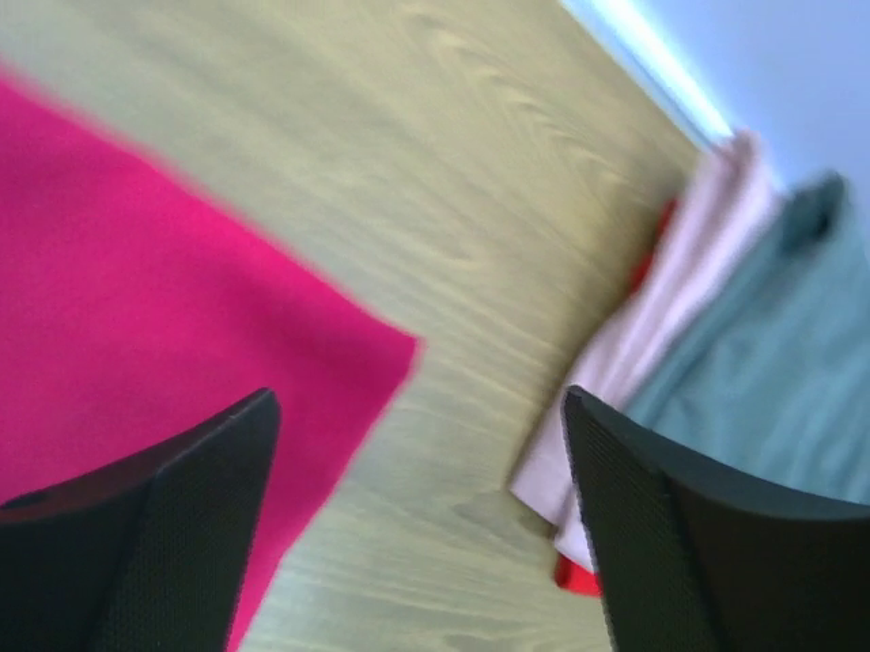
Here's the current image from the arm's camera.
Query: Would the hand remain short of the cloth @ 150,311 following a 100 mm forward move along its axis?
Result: no
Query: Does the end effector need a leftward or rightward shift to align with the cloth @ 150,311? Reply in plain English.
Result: Looks like left.
